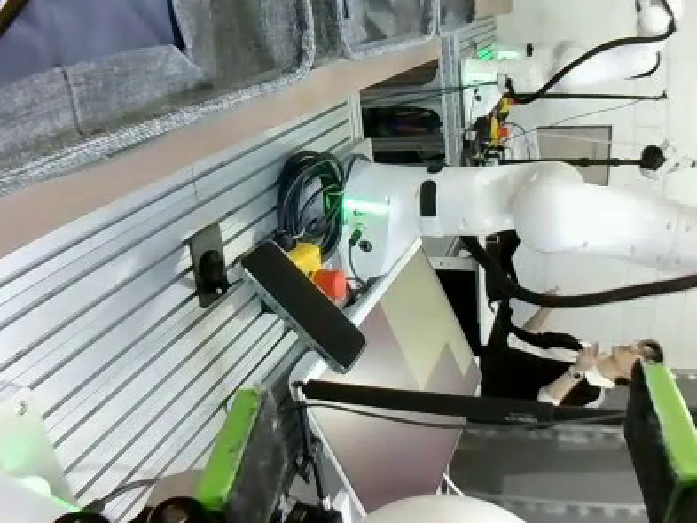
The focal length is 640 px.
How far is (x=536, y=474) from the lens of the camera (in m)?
3.252

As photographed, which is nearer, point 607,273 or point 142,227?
point 142,227

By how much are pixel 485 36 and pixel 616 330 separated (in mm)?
2187

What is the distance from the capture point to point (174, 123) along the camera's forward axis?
0.284 metres

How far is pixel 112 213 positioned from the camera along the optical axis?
565 mm

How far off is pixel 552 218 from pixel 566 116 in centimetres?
226.5

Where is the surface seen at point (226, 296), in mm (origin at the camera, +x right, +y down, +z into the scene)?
(-145, 43, 753)

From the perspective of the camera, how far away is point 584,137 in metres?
2.481

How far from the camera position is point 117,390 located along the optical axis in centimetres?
57.9

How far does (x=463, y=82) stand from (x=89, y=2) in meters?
1.781

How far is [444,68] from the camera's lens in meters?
1.971

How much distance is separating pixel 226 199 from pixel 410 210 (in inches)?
13.38

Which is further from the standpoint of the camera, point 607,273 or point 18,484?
point 607,273

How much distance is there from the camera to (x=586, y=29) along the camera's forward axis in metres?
3.008

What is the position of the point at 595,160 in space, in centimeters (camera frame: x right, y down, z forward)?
(96.0, -38.3, 235.5)

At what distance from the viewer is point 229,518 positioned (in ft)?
0.327

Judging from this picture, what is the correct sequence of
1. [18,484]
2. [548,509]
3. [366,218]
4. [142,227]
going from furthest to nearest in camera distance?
[548,509] → [366,218] → [142,227] → [18,484]

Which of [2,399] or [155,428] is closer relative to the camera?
[2,399]

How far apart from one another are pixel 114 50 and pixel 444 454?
3.241 ft

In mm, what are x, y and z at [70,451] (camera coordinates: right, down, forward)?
(-243, 170, 515)

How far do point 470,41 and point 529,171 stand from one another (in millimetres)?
1356

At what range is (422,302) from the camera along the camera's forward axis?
1.271 metres

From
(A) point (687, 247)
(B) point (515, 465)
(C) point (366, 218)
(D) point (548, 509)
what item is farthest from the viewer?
(B) point (515, 465)
